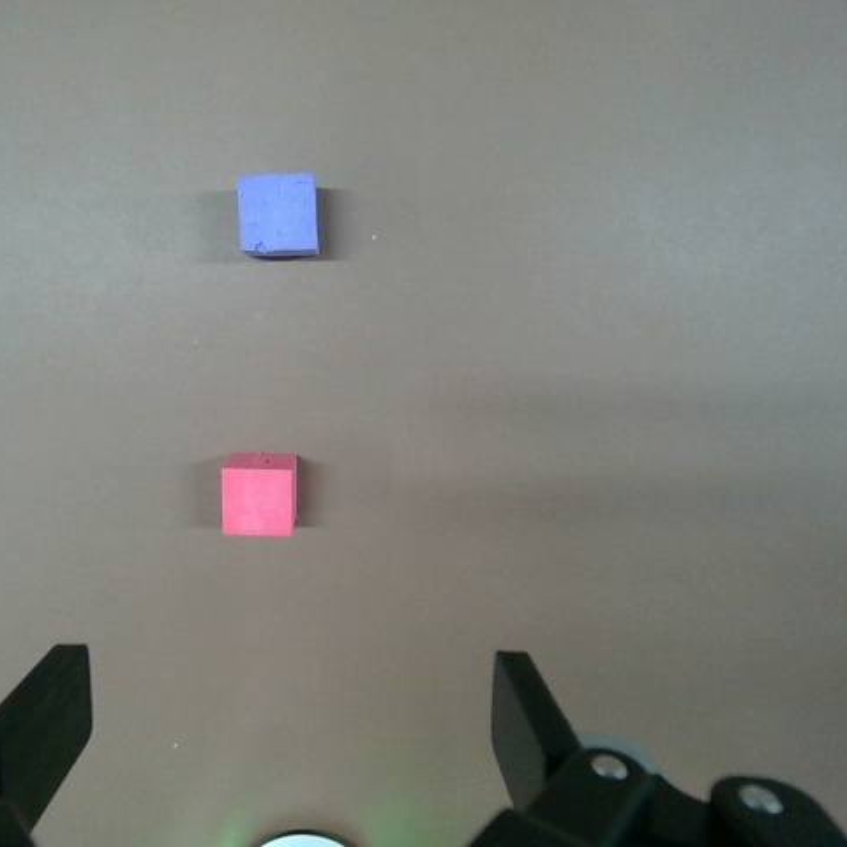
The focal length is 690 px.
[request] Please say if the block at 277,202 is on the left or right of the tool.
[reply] Left
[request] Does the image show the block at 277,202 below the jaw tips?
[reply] No
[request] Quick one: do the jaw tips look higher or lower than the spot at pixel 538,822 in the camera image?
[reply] Higher
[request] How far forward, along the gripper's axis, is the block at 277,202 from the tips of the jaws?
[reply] 39.3 centimeters
